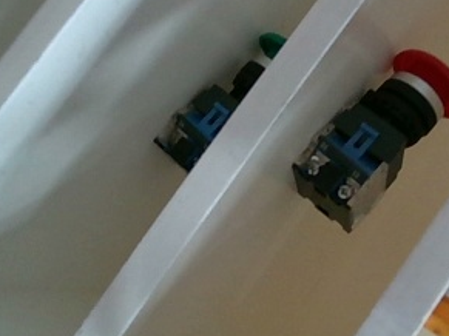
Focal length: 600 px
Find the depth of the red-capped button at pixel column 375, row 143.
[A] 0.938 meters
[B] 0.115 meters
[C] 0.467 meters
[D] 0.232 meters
[D]
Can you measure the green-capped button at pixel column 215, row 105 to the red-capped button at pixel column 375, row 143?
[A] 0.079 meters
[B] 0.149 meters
[A]
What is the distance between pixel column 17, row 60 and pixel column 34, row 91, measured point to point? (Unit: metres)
0.012 meters
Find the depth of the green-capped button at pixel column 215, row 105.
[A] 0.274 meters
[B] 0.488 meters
[A]
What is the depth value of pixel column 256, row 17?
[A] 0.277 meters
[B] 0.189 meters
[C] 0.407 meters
[A]
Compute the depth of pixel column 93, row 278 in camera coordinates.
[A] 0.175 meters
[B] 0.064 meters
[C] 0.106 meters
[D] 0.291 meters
[D]
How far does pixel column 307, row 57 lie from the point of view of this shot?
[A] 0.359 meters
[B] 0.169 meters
[B]
